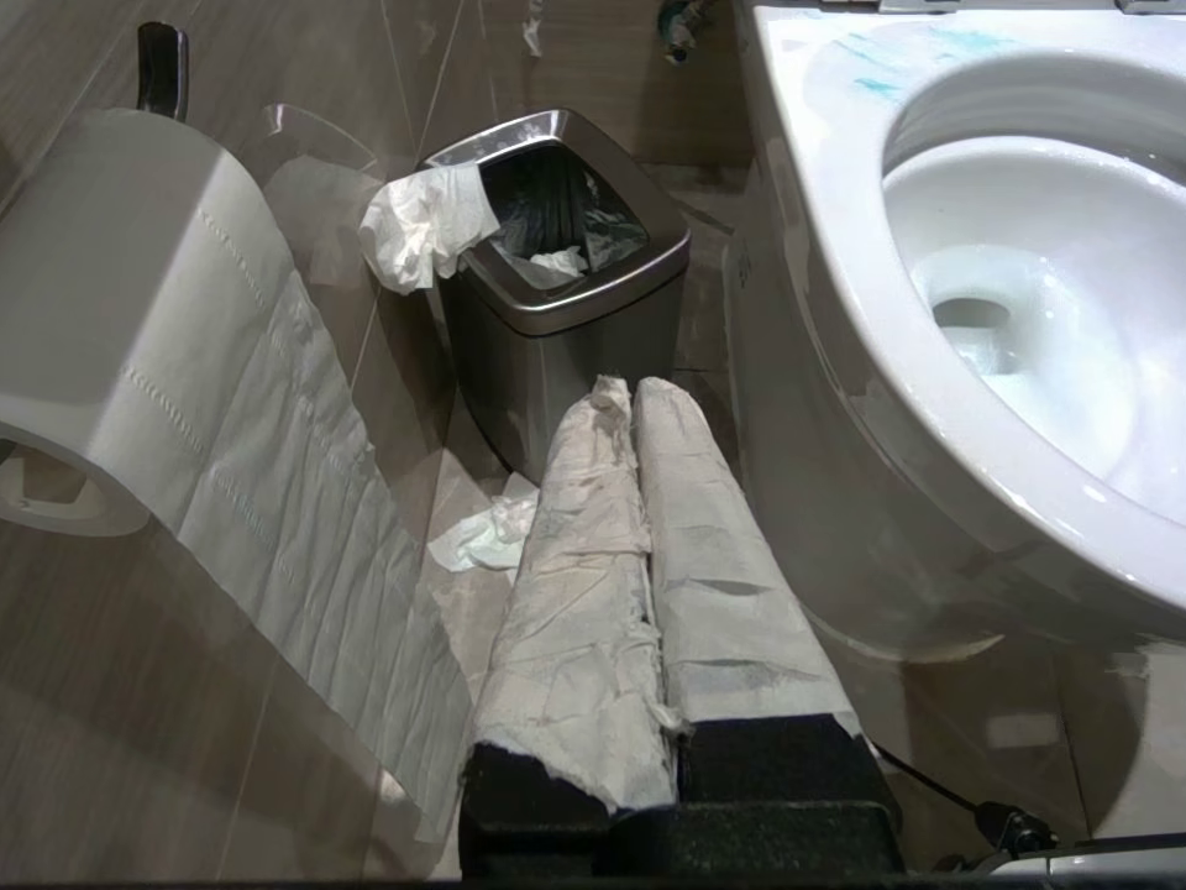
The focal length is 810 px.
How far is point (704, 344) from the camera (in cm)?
100.8
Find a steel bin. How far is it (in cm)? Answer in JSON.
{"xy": [563, 298], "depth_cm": 62.8}
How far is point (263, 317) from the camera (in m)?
0.258
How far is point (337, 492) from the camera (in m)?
0.334
